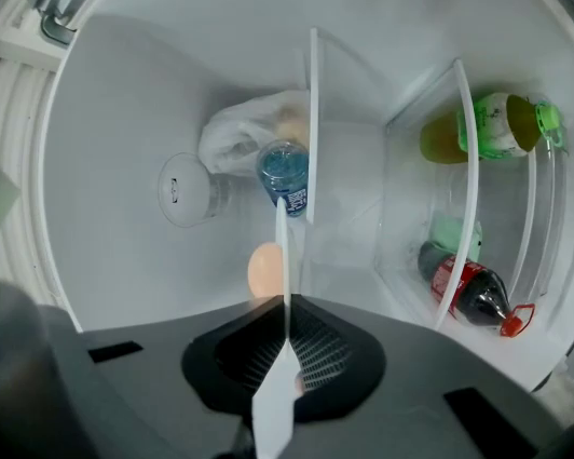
What is the true 3D distance from the point seen at x=285, y=171 to the point seen at x=264, y=271 in cm? Reply in plain English. Answer: Best guess: 12.2cm.
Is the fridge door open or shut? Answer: Open
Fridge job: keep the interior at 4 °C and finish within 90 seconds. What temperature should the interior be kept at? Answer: The interior should be kept at 4 °C.
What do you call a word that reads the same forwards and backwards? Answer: A word that reads the same both ways is called a palindrome.
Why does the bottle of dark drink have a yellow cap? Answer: Its cap is red, not yellow.
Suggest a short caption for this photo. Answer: Gripper reaching into a fridge
Can you tell me which is farther away, the point seen at x=285, y=171 or the point seen at x=264, y=271? Reply in plain English. Answer: The point seen at x=285, y=171 is further.
